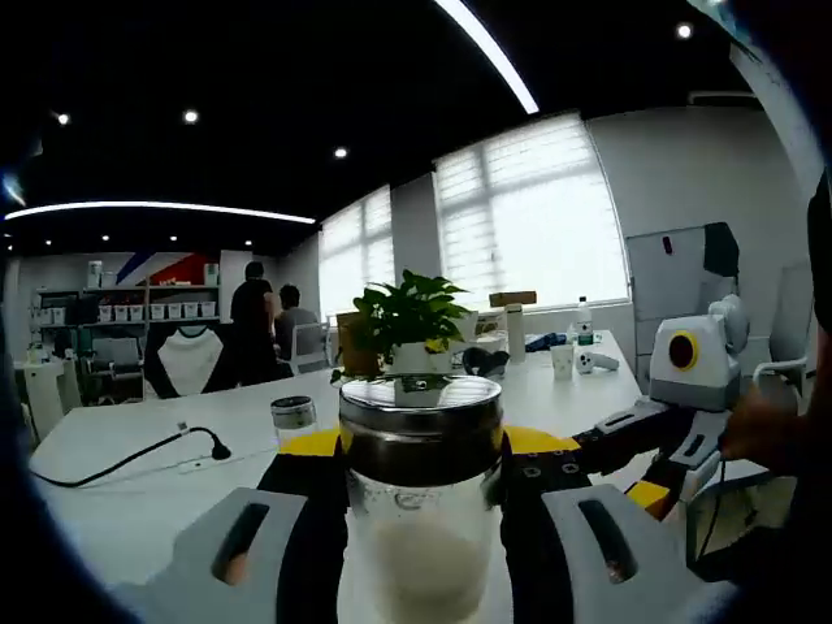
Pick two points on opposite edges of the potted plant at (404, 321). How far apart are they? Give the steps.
Actual size ≈ 30.7 cm
Edges: (363, 321), (454, 321)
Size in the image = 454 - 363 = 91 px
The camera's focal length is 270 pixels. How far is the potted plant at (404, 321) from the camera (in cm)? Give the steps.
Distance = focal length · actual size / size in the image = 270 · 30.7 / 91 = 91.1 cm
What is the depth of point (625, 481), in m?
0.196
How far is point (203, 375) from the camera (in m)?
0.771
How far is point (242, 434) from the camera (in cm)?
42.5
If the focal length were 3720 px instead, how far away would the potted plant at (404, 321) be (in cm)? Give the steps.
Distance = focal length · actual size / size in the image = 3720 · 30.7 / 91 = 1255.0 cm
